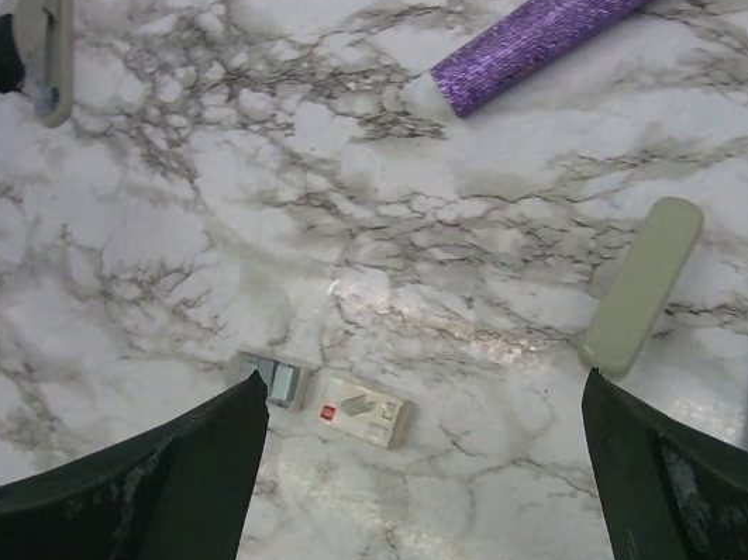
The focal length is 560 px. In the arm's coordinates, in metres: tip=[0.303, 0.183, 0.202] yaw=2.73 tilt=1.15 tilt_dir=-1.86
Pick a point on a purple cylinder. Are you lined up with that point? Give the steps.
Purple cylinder: pixel (572, 9)
Where the gripper would land if it went straight down: (525, 432)
Error right in the image ≈ 0.048 m
Error up in the image ≈ 0.249 m
Image right, in the arm's axes = (cos(yaw), sin(yaw)) = (cos(2.73), sin(2.73)) = (-0.916, 0.400)
Image up, in the arm's axes = (-sin(yaw), cos(yaw)) = (-0.400, -0.916)
Move = error right · image right + error up · image up = 0.048 · (-0.916, 0.400) + 0.249 · (-0.400, -0.916) = (-0.144, -0.209) m
Goal = tip + move = (0.303, 0.183) + (-0.144, -0.209) = (0.159, -0.026) m
Distance to move = √((-0.144)² + (-0.209)²) = 0.254 m
Lined up (within 0.02 m)? 0.254 ≥ 0.02, so no
